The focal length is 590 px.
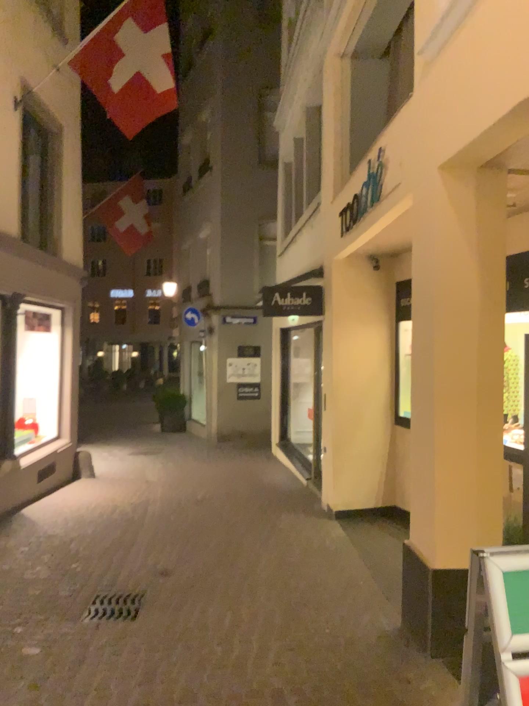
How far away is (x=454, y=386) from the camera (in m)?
3.29

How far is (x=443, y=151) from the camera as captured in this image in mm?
3031

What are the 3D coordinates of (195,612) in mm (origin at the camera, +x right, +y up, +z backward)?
(-451, -1774, -3934)

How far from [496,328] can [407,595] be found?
1.70 metres

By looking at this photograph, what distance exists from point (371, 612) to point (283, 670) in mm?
980

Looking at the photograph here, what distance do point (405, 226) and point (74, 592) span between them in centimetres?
356

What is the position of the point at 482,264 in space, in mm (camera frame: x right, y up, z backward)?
(1206, 443, -3260)

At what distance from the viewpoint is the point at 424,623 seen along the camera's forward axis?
11.2 feet

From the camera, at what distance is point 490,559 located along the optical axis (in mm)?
1207

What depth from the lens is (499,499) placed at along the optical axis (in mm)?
3330

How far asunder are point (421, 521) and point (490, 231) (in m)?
1.69

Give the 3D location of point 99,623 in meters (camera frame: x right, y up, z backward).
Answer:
(-1.06, -1.79, -3.81)

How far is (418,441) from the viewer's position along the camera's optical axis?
341 cm

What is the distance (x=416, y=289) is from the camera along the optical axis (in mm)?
3332

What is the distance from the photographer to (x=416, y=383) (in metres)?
3.36

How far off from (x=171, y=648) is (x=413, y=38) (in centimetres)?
396

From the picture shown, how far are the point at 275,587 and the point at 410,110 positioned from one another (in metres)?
3.43

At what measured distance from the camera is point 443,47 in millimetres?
3143
